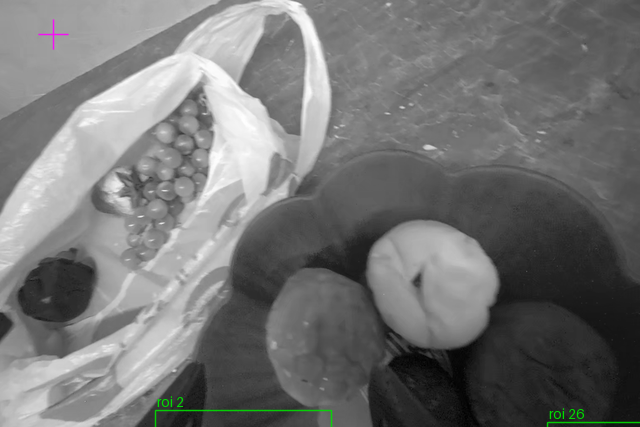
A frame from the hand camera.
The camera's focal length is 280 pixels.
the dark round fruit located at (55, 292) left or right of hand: left
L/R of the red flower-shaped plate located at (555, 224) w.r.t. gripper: right
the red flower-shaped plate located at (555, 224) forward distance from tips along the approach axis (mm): 73
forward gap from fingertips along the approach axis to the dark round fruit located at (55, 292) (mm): 154
